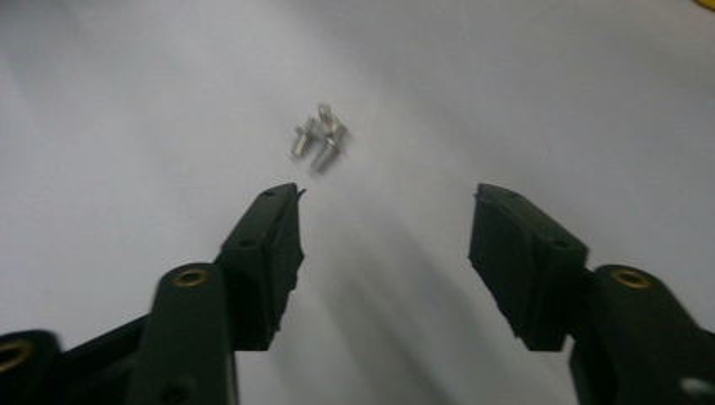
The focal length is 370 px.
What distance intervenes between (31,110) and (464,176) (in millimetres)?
199

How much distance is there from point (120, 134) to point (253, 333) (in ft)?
0.44

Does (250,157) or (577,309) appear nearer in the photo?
(577,309)

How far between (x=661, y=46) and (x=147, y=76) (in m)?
0.24

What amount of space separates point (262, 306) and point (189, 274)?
0.049 ft

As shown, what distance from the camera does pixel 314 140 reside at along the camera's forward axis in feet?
0.50

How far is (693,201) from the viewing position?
0.424 ft

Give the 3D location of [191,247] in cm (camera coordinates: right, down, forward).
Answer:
(-6.1, 1.7, 13.5)

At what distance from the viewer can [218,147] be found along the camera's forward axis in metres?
0.15

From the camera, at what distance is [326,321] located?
0.12 m

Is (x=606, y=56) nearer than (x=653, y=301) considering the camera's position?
No

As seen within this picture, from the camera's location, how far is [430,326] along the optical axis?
0.12 metres

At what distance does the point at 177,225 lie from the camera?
0.14 meters

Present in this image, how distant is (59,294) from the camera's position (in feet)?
0.43

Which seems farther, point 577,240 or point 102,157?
point 102,157

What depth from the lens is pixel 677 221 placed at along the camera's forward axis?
12.6cm

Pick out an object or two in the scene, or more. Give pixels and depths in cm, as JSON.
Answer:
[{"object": "screws", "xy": [326, 156], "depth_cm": 14.8}]

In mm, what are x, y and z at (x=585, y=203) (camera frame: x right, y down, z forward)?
(83, 0, 132)
